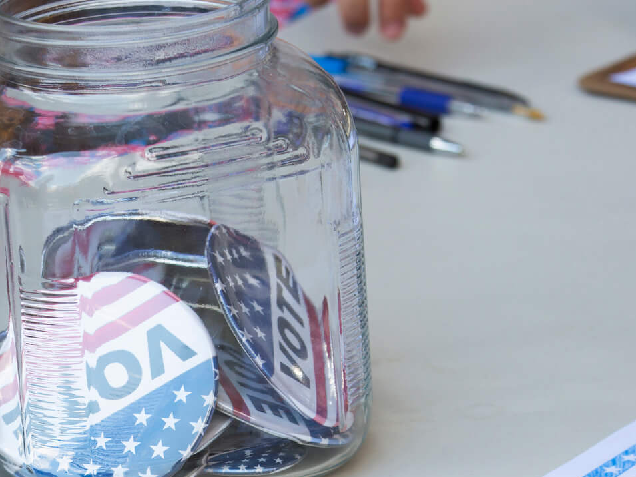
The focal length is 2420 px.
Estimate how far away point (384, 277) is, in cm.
113.5
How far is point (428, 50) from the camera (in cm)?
140.0
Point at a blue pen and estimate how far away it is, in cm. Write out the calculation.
Position in the image: (395, 91)
Edge pixels: (317, 63), (481, 113)
Span in the image = sqrt((481 - 317)^2 + (113 - 63)^2) = 171 px
Real span: about 9.3 cm
Depth = focal length * real span / span in the image = 2420 * 9.3 / 171 = 131.6 cm
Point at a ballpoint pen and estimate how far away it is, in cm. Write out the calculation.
Position in the image: (438, 84)
Edge pixels: (327, 55), (539, 112)
Span in the image = sqrt((539 - 327)^2 + (112 - 55)^2) = 220 px
Real span: about 11.9 cm
Depth = focal length * real span / span in the image = 2420 * 11.9 / 220 = 130.9 cm
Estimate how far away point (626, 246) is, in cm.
114.3
